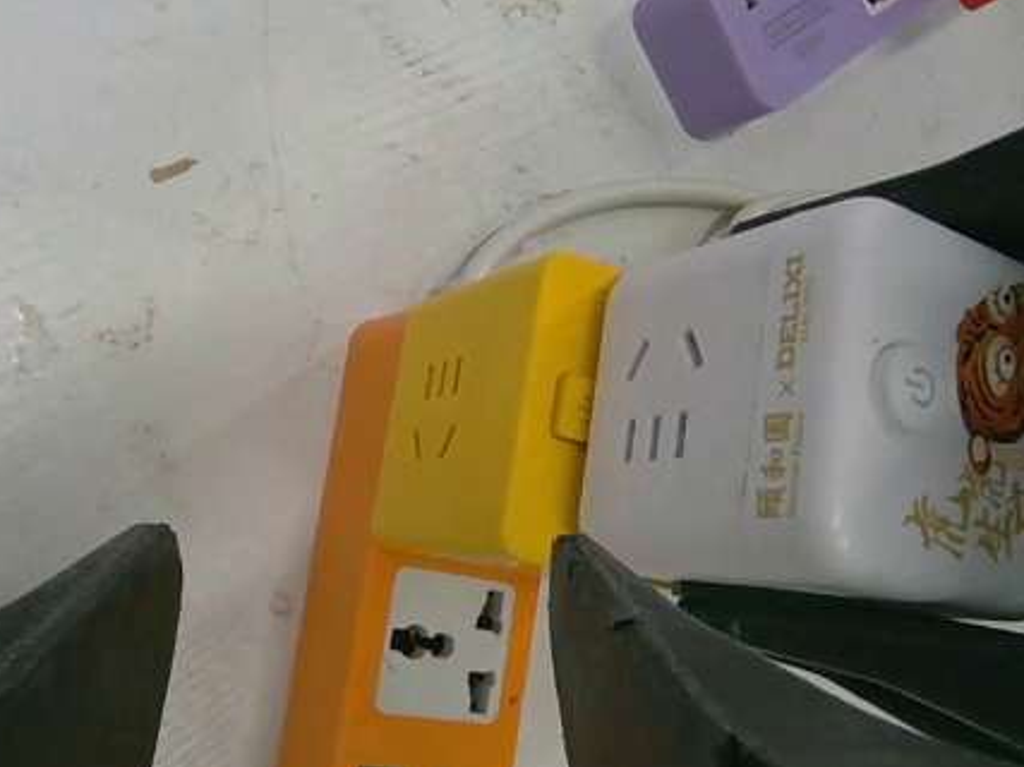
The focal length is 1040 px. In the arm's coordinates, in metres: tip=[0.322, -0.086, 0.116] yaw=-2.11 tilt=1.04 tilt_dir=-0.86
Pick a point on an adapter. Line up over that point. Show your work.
Adapter: at (830, 454)
Spot straight below the gripper: (163, 530)
Offset right in the picture: about 0.052 m
Offset up in the picture: about 0.014 m
Picture right, in the arm's axes = (cos(yaw), sin(yaw)) = (cos(-2.11), sin(-2.11)) = (-0.513, -0.858)
Picture up, in the arm's axes = (-sin(yaw), cos(yaw)) = (0.858, -0.513)
Move = offset right * picture right + offset up * picture up = 0.052 * (-0.513, -0.858) + 0.014 * (0.858, -0.513) = (-0.015, -0.052) m
Goal = tip + move = (0.322, -0.086) + (-0.015, -0.052) = (0.307, -0.138) m
Length of the move = sqrt((-0.015)^2 + (-0.052)^2) = 0.054 m
Lined up before moving (within 0.02 m)? 0.054 >= 0.02, so no
